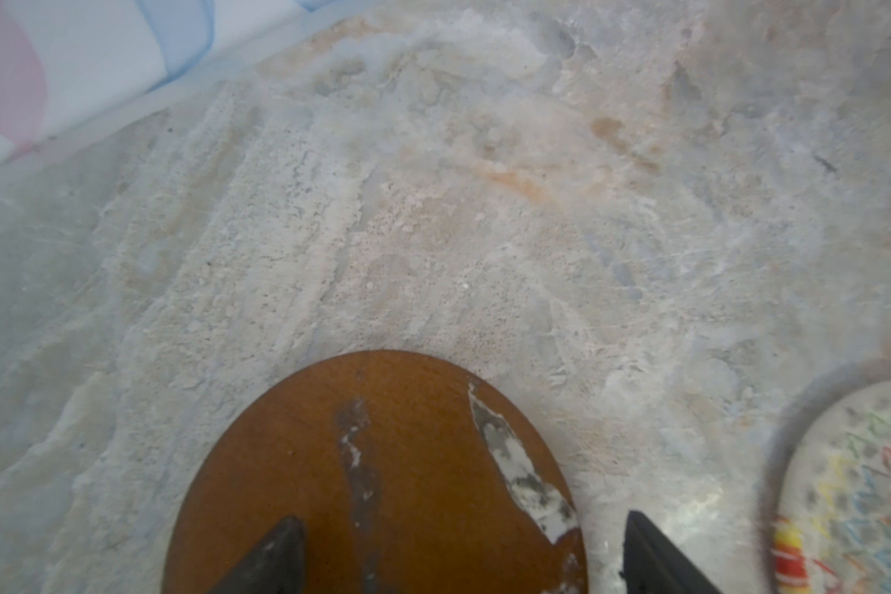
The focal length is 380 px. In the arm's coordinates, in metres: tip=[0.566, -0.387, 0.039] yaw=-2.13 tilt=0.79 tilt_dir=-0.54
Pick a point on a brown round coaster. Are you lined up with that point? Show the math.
Brown round coaster: at (369, 470)
Going straight down, the gripper lands at: (458, 530)
Offset right in the image ~ -0.021 m
Offset up in the image ~ 0.014 m
Image right, in the arm's axes = (cos(yaw), sin(yaw)) = (cos(-2.13), sin(-2.13)) = (-0.531, -0.848)
Image up, in the arm's axes = (-sin(yaw), cos(yaw)) = (0.848, -0.531)
Move = offset right * image right + offset up * image up = -0.021 * (-0.531, -0.848) + 0.014 * (0.848, -0.531) = (0.023, 0.010) m
Target = tip + move = (0.566, -0.387) + (0.023, 0.010) = (0.589, -0.377) m
Distance to move = sqrt(0.023**2 + 0.010**2) = 0.025 m
Lined up (within 0.02 m)? 0.025 >= 0.02, so no
